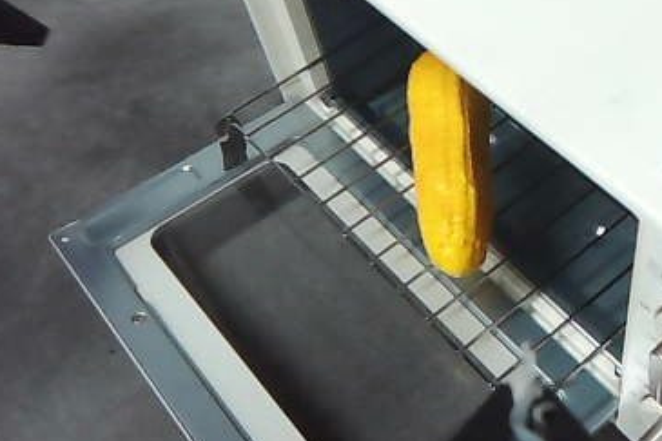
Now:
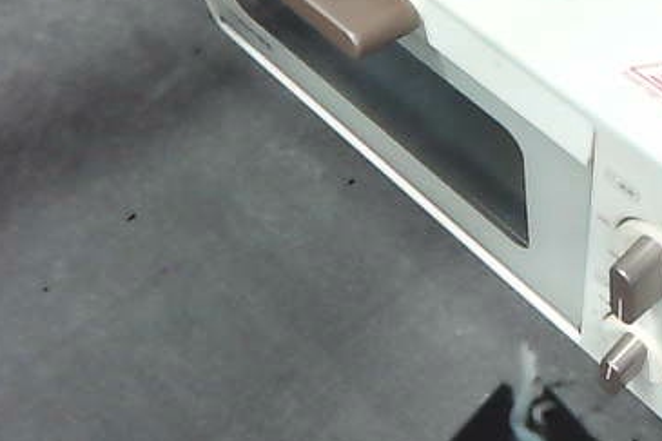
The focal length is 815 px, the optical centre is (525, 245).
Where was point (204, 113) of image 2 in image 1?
[269, 191]
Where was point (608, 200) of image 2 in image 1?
[649, 288]
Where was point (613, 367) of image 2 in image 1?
out of view
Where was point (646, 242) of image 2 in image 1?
out of view
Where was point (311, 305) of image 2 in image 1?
[359, 377]
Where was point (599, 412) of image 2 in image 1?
out of view
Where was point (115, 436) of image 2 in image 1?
out of view
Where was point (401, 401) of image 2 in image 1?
out of view
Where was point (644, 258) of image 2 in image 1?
out of view
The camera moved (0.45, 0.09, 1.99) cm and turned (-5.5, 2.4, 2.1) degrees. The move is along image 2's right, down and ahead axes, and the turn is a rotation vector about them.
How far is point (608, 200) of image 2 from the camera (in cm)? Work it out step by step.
In image 1: (649, 288)
Lens distortion: small
Corrected for the turn = (649, 288) rotated by (5.5, -2.4, -2.1) degrees = (614, 206)
Disparity in x = 614 - 608 = 6 px, too small to triangulate
Estimated depth ≈ 26.6 cm
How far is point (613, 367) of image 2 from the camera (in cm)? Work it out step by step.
In image 1: out of view, so can't triangulate
Estimated depth ≈ 31.8 cm
